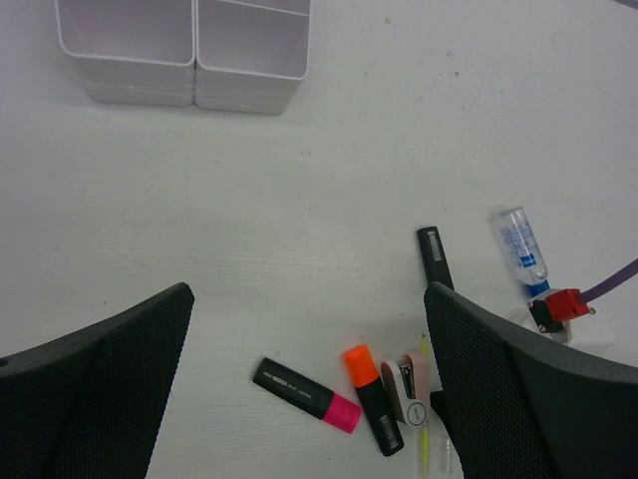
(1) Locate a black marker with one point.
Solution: 436,257
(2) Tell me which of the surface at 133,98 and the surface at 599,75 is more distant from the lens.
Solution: surface at 599,75
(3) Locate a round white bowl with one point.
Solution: Can't see any round white bowl.
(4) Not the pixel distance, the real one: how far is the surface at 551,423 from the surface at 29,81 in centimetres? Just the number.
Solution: 43.4
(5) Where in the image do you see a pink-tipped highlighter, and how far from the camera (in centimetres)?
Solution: 308,395, 34.8 cm
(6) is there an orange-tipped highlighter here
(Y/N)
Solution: Y.
